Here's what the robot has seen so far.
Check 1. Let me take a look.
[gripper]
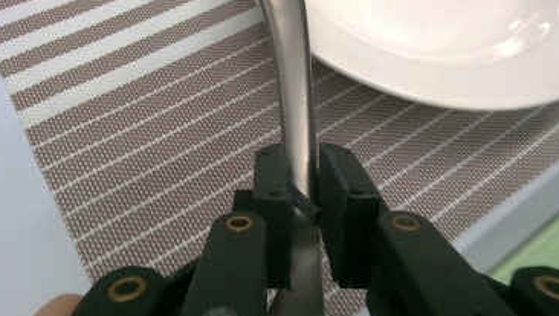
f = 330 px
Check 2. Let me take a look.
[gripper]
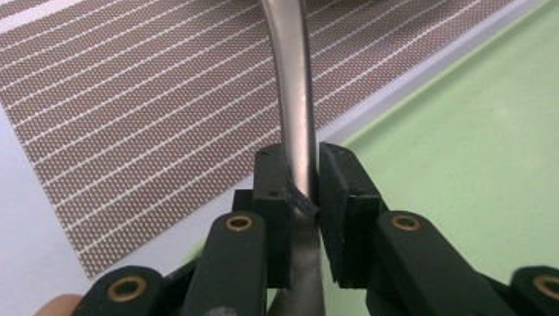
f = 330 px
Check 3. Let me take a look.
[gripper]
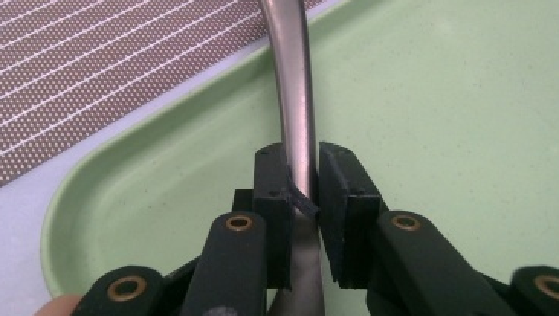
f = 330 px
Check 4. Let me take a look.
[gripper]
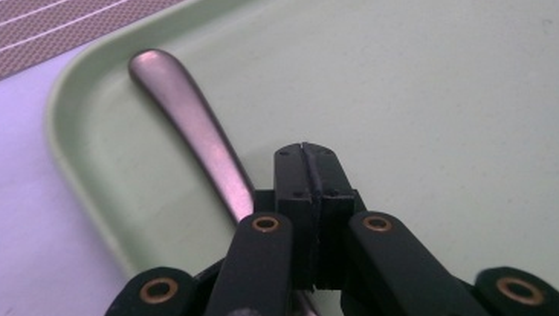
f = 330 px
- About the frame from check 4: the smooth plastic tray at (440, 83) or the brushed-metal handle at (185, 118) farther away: The smooth plastic tray
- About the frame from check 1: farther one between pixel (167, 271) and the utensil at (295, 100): Pixel (167, 271)
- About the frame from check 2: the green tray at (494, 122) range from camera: 17 centimetres
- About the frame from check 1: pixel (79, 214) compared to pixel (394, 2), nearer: Pixel (79, 214)
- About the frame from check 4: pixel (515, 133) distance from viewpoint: 13 centimetres
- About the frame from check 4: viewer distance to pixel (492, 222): 12 centimetres
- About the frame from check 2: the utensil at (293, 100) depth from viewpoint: 10 centimetres
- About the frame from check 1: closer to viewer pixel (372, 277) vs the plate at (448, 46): Pixel (372, 277)
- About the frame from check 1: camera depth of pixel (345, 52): 14 centimetres
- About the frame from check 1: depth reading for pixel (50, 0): 19 centimetres
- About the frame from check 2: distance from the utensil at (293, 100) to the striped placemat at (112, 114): 11 centimetres
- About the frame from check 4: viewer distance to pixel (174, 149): 11 centimetres
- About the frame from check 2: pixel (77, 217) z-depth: 14 centimetres
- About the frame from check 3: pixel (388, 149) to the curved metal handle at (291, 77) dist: 5 centimetres
